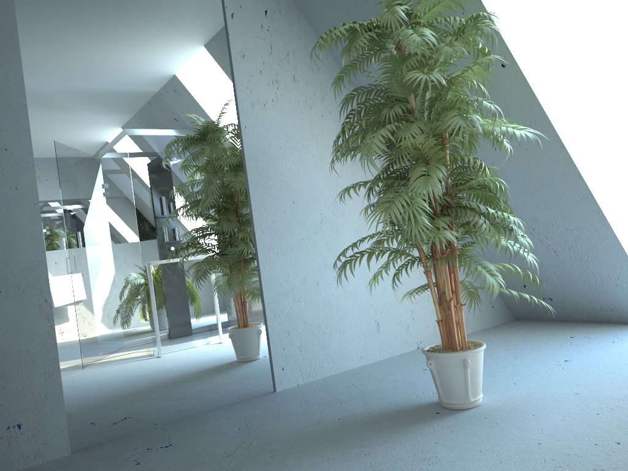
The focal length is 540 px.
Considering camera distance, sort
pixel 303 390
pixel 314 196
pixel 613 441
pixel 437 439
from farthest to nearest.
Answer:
pixel 314 196, pixel 303 390, pixel 437 439, pixel 613 441

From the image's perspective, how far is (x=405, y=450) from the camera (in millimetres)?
2015

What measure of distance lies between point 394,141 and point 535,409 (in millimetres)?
1265

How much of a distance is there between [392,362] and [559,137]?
166 cm

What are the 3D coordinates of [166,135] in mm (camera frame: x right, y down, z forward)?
(-790, -534, 2914)

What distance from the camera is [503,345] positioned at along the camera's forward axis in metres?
3.50

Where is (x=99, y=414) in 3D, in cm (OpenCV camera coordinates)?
(-102, 85, 260)

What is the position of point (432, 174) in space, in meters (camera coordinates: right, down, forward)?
(0.47, -0.25, 2.19)

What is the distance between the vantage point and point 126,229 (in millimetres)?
2751

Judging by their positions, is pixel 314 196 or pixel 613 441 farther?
pixel 314 196

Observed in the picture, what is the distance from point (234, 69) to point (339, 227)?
1.15 meters

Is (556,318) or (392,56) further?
(556,318)

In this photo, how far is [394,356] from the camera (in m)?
3.62

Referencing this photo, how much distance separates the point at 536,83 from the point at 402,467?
6.88 feet

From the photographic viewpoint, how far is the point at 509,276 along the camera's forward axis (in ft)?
13.3

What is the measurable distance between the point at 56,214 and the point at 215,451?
1.32 metres

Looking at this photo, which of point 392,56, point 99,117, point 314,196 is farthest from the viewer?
point 314,196

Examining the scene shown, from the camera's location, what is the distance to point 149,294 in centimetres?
279

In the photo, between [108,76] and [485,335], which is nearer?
[108,76]

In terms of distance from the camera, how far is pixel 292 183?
331 centimetres

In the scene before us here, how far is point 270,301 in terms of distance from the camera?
315 centimetres

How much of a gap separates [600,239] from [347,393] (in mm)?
1804

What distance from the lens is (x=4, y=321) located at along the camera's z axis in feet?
7.88
